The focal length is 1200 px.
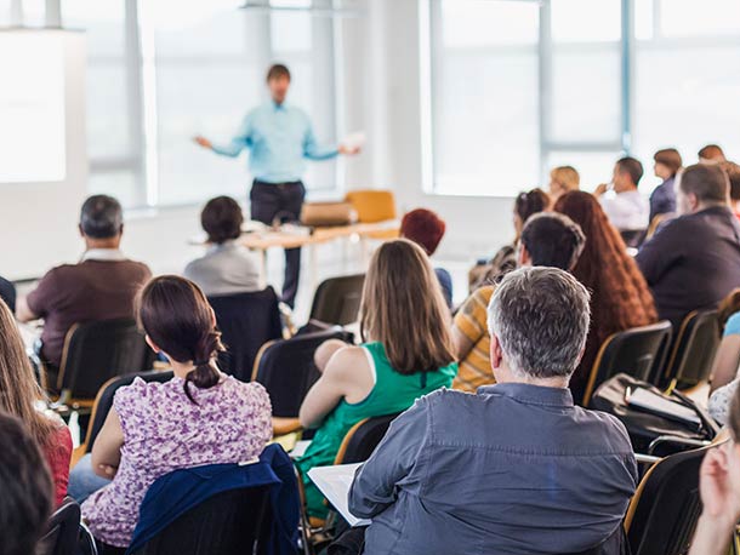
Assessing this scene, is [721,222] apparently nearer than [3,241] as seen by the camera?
Yes

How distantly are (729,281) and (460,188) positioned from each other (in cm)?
753

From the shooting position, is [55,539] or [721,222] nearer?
[55,539]

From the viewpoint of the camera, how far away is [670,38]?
1145 cm

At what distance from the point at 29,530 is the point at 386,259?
85.8 inches

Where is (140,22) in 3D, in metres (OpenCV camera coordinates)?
(-2.08, -2.32, 10.81)

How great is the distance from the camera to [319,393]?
356 centimetres

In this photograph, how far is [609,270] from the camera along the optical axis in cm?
455

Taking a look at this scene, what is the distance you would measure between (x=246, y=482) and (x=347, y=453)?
0.47 m

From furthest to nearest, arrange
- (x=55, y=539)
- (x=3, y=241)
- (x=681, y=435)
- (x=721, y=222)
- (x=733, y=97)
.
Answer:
(x=733, y=97) > (x=3, y=241) > (x=721, y=222) > (x=681, y=435) > (x=55, y=539)

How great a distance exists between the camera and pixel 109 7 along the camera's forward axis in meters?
10.5

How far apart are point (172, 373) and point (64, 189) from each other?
20.4 ft

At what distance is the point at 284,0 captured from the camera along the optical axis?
473 inches

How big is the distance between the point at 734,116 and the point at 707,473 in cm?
1004

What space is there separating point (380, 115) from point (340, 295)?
7.14 metres

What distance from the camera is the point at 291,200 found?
980 cm

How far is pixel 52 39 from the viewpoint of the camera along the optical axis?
30.6 feet

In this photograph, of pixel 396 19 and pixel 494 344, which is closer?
pixel 494 344

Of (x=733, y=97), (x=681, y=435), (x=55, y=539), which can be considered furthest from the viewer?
(x=733, y=97)

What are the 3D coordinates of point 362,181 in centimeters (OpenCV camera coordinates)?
(-8, -103, 1286)

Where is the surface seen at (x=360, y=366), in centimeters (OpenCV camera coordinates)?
(-3, 26, 350)

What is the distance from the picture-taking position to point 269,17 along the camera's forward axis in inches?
469

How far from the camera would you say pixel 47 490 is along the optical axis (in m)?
1.50
